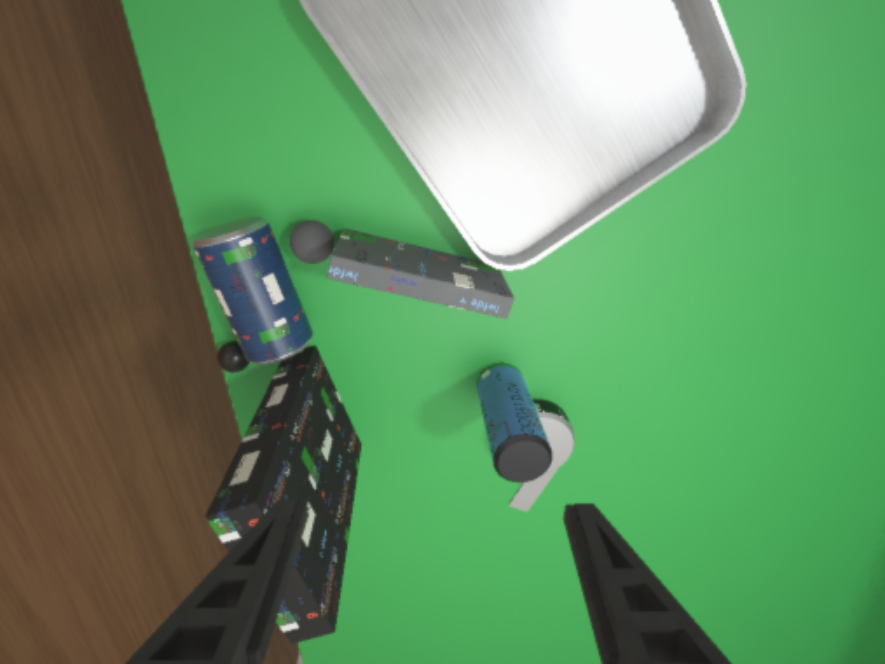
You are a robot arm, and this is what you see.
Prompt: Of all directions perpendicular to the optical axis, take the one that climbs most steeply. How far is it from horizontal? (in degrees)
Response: 26

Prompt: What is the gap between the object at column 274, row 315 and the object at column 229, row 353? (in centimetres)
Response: 1.0

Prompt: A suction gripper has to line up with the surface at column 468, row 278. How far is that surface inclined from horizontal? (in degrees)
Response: 89

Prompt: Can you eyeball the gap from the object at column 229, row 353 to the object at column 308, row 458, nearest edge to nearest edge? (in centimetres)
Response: 3.0

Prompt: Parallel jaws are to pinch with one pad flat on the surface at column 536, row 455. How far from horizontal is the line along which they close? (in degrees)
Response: 89

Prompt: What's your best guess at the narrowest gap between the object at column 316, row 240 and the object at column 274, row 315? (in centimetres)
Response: 0.9

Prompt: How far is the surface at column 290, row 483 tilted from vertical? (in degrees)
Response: 0

